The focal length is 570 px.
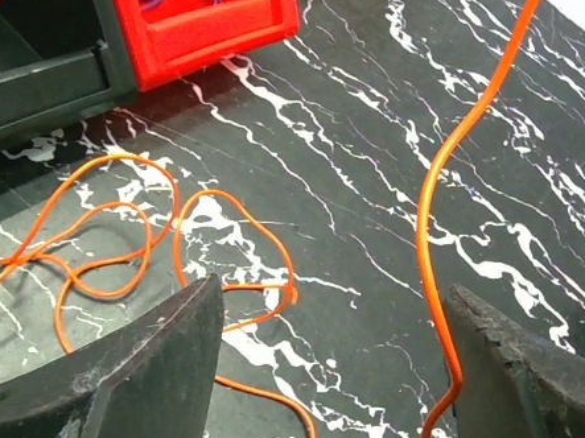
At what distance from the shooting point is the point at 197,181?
0.300m

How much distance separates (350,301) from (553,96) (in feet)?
1.030

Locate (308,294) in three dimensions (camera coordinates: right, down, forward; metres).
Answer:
(0.008, 0.038, 0.285)

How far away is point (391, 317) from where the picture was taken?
0.296 meters

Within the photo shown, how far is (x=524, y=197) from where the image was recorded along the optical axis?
39.2 centimetres

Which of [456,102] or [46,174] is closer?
[46,174]

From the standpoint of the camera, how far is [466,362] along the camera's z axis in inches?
4.60

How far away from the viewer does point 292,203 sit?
1.031ft

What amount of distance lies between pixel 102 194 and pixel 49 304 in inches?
2.36

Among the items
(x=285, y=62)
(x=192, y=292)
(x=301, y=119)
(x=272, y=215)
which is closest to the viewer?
(x=192, y=292)

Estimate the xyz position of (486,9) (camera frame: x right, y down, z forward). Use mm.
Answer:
(183, -197, 527)

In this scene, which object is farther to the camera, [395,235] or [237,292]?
[395,235]

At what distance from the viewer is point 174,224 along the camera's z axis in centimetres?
28.1

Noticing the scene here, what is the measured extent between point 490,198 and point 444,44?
0.513 feet

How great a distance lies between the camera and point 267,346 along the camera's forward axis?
0.262 m

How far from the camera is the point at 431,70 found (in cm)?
43.6

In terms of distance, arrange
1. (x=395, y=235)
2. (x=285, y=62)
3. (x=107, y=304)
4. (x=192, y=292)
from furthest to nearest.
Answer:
(x=285, y=62), (x=395, y=235), (x=107, y=304), (x=192, y=292)

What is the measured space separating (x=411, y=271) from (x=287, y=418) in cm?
11.5

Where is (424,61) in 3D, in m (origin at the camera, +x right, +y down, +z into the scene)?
(0.103, -0.123, 0.440)

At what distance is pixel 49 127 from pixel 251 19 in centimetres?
13.2

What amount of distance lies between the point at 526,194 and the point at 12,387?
0.374 meters

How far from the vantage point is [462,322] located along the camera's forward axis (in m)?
0.120
